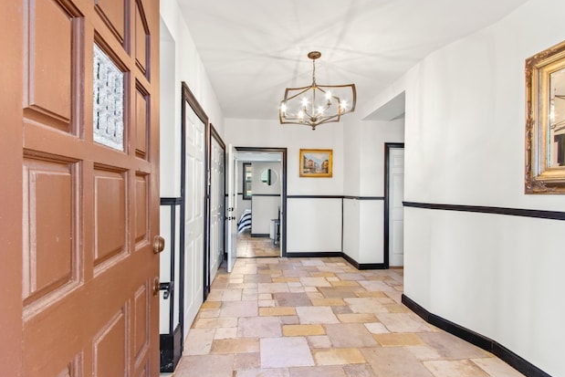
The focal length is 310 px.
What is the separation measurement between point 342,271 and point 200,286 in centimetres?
237

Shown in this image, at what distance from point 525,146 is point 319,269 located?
332 cm

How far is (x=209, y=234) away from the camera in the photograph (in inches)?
147

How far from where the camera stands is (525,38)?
2.11 metres

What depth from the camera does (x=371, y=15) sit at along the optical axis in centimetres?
228

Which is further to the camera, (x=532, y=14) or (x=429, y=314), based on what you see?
(x=429, y=314)

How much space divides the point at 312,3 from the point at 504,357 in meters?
2.90

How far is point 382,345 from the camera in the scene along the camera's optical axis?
250cm

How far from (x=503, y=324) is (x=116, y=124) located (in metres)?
2.82

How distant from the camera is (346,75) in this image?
3522 mm

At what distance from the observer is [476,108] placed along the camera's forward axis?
97.5 inches

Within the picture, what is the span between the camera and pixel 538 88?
2.00 m

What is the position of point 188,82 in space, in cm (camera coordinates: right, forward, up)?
(-78, 257, 88)

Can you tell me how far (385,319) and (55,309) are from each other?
299 cm

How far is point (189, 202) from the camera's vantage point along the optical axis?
8.62 feet

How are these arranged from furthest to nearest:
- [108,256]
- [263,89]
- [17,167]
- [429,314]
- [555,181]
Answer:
[263,89]
[429,314]
[555,181]
[108,256]
[17,167]

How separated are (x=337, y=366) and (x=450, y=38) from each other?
2.79m

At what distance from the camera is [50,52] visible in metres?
0.56

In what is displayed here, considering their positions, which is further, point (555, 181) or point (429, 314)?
point (429, 314)

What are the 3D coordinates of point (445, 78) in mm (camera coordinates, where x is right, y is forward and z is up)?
(1480, 2772, 1000)

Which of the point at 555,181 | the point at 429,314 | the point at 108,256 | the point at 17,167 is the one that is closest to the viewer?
the point at 17,167

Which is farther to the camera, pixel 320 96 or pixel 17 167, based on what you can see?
pixel 320 96

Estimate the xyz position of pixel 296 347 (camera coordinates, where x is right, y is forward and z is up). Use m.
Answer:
(0.11, 2.45, -1.26)
